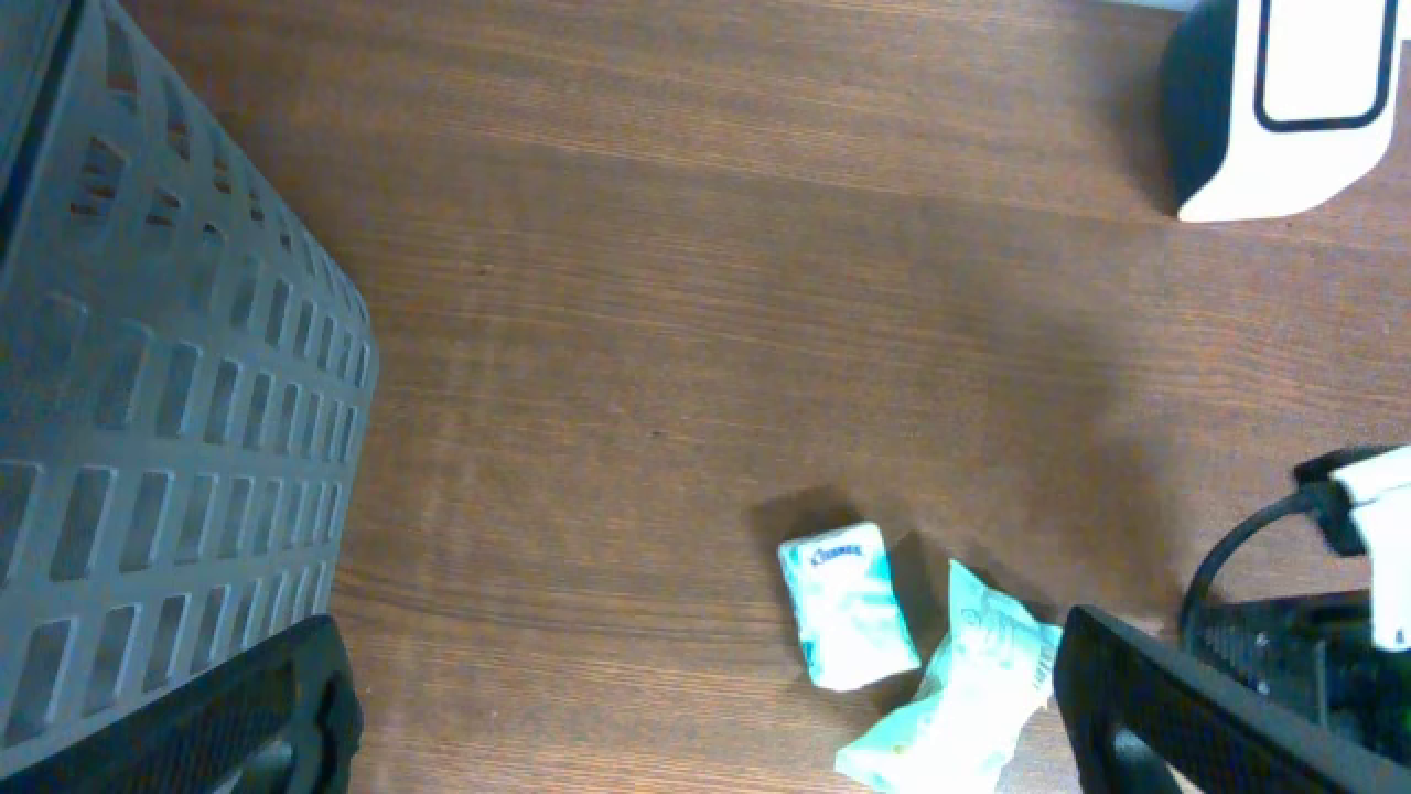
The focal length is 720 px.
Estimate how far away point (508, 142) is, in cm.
42.6
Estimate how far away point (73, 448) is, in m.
0.17
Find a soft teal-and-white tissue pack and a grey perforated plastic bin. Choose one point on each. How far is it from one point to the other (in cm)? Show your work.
Soft teal-and-white tissue pack: at (854, 638), depth ≈ 35.2 cm
Grey perforated plastic bin: at (188, 351), depth ≈ 21.4 cm
Difference across the image ≈ 26.4 cm
Depth difference = 35.2 − 21.4 = 13.8 cm
Total distance = √(difference across the image² + depth difference²) = √(26.4² + 13.8²) = 29.8 cm
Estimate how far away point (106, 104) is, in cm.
16.8
